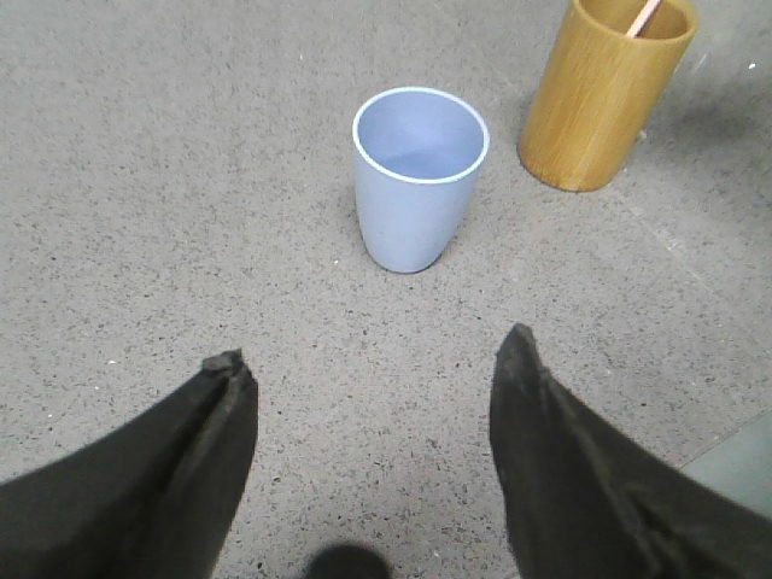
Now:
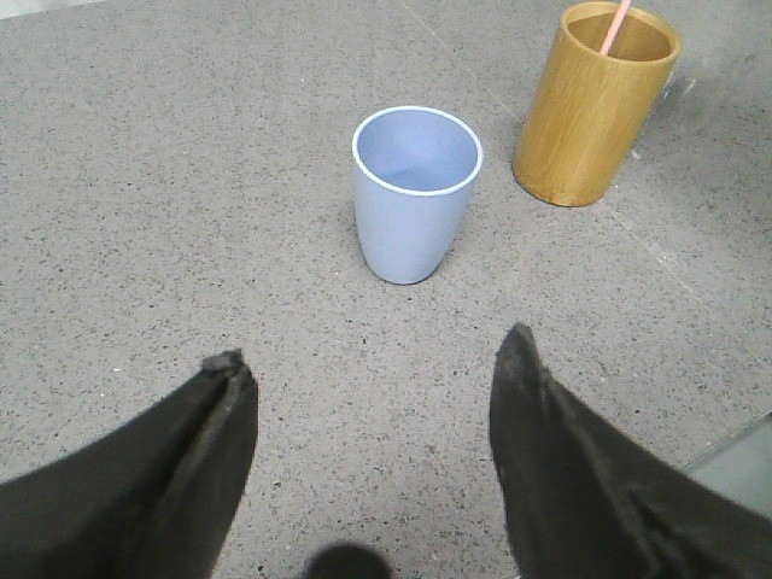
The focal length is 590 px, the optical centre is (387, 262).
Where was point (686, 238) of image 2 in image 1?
[697, 224]
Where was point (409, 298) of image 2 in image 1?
[411, 287]
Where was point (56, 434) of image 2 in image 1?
[50, 428]
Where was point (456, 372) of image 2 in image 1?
[459, 364]
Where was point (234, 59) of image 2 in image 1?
[230, 35]
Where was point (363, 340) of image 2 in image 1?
[364, 331]
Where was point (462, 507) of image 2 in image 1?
[464, 502]
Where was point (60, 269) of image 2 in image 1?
[53, 257]
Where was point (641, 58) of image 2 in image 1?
[656, 36]
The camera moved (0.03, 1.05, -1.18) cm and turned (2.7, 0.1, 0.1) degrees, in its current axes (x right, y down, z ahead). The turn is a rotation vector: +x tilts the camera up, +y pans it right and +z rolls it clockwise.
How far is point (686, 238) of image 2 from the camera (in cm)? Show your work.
Same point in image 1: (697, 224)
Lens distortion: small
Without the rotation = (697, 224) rotated by (-2.7, -0.1, -0.1) degrees = (695, 251)
Disparity in y = 251 − 238 = 13 px
Pixels from centre = 251 − 262 = -11 px
Depth = (focal length × move down − pixels from centre × move ahead) ÷ disparity = (590 × 1.05 − (-11) × (-1.18)) ÷ 13 = (619.5 − 12.98) ÷ 13 = 606.52 ÷ 13 = 46.7 cm
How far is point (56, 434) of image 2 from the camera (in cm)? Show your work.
Same point in image 1: (50, 428)
Lens distortion: small
Without the rotation = (50, 428) rotated by (-2.7, -0.1, -0.1) degrees = (44, 459)
Disparity in y = 459 − 434 = 25 px
Pixels from centre = 459 − 262 = 197 px
Depth = (focal length × move down − pixels from centre × move ahead) ÷ disparity = (590 × 1.05 − 197 × (-1.18)) ÷ 25 = (619.5 − (-232.46)) ÷ 25 = 851.96 ÷ 25 = 34.1 cm
